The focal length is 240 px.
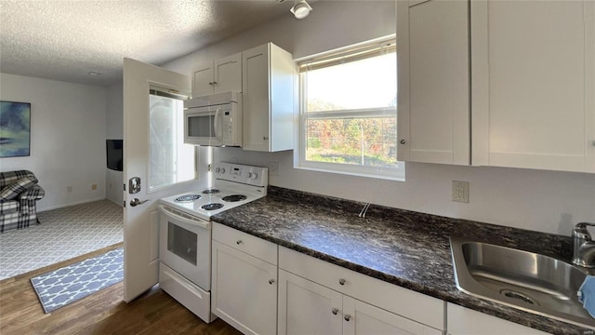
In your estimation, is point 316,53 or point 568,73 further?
point 316,53

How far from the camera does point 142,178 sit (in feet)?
6.48

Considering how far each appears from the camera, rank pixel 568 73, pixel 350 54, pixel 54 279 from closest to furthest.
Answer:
pixel 568 73 → pixel 350 54 → pixel 54 279

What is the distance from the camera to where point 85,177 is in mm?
4941

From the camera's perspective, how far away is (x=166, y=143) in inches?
89.1

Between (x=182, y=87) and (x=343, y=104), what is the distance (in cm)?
153

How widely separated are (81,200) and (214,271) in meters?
4.99

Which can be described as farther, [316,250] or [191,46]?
[191,46]

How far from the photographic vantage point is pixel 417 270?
101cm

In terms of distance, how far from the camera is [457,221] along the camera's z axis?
139 cm

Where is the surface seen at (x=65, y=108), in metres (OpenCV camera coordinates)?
(-4.43, -1.13, 4.58)

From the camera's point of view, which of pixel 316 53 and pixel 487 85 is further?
pixel 316 53

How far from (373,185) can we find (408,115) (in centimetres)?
60

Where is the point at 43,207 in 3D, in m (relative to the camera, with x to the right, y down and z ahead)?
(-4.65, 0.72, 4.39)

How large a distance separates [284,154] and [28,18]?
2.47 meters

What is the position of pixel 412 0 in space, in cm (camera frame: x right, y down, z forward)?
(58, -84, 121)

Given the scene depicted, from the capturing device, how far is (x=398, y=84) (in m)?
1.27

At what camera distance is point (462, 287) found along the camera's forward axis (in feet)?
2.93

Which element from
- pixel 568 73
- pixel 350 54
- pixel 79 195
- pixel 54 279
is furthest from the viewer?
pixel 79 195

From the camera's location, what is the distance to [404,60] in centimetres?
124

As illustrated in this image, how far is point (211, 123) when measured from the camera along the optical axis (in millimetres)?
2033

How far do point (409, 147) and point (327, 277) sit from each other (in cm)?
78

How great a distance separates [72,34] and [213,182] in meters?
2.01
